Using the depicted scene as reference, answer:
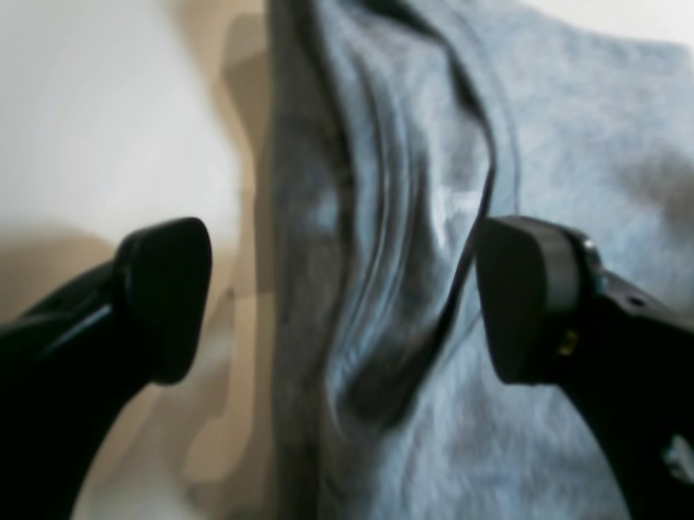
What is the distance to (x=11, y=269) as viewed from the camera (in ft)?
0.436

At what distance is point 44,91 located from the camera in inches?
5.68

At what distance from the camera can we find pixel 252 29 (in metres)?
0.171

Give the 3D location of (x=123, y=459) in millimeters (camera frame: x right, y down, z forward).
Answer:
(-76, 69, 134)

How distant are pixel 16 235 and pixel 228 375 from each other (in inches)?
3.42

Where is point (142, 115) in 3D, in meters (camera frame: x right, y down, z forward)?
(-0.079, -0.056, 0.152)

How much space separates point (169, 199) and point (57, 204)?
3.7cm

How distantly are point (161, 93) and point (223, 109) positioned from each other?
0.024 m

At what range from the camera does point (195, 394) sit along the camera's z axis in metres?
0.142

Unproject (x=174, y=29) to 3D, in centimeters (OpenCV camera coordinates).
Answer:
(-7.0, -9.4, 16.1)

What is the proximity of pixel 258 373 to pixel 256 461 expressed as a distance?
0.104 feet

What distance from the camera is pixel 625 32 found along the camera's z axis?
233 millimetres

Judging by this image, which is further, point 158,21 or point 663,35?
point 663,35

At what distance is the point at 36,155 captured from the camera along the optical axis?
0.140m

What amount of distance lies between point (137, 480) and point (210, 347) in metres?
0.050

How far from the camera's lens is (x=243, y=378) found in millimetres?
147

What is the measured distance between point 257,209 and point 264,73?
61 millimetres

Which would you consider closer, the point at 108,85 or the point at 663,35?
the point at 108,85

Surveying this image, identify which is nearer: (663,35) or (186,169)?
(186,169)

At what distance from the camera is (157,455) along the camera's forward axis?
0.137 metres

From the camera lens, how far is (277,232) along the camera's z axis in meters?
0.153
